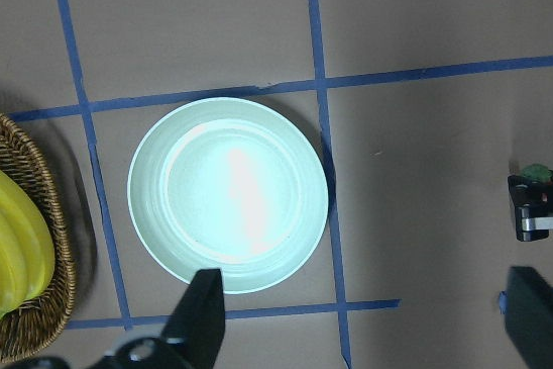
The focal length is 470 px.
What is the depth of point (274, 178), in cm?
46.8
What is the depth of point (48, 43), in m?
0.453
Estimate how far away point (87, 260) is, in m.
0.502
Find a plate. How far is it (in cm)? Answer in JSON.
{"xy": [228, 193], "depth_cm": 47.4}
